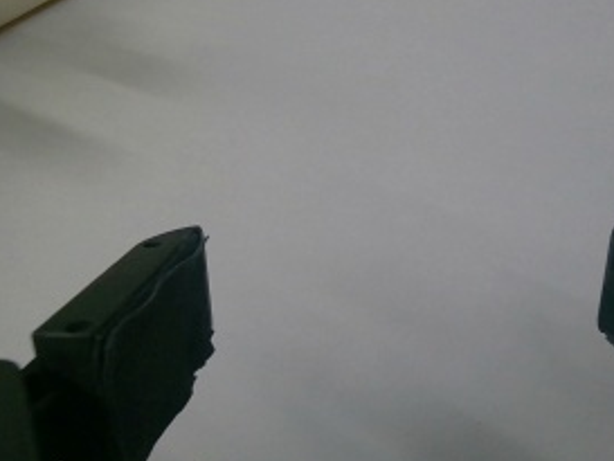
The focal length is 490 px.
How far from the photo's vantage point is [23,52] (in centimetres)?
32.4

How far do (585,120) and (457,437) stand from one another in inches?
5.54

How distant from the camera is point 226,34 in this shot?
29.1 cm

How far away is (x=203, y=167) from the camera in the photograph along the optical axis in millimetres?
215

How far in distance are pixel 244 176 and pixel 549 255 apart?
122mm

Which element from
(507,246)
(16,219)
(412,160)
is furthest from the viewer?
(16,219)

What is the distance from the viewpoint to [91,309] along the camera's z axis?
0.238 feet

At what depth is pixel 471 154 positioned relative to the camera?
0.189 m

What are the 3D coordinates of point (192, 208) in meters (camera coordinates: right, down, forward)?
(-0.045, -0.009, 0.200)

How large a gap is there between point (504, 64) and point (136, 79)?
0.194 metres

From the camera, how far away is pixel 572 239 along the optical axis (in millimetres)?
155

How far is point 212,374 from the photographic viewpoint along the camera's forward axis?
15.2 cm

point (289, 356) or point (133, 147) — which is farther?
point (133, 147)

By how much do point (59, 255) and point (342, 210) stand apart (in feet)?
0.363

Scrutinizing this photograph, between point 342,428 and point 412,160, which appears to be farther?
point 412,160

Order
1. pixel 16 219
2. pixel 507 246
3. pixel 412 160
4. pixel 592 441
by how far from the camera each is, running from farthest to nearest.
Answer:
pixel 16 219 > pixel 412 160 > pixel 507 246 > pixel 592 441

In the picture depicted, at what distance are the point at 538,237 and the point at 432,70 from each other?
0.355 feet

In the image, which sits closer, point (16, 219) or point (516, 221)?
point (516, 221)

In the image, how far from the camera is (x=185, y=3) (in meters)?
0.329

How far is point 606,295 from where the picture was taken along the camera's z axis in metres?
0.090

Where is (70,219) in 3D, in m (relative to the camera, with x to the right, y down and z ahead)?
(-0.096, -0.005, 0.211)

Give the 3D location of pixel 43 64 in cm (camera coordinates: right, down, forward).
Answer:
(-15.7, -10.0, 30.9)

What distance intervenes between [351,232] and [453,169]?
0.049 m
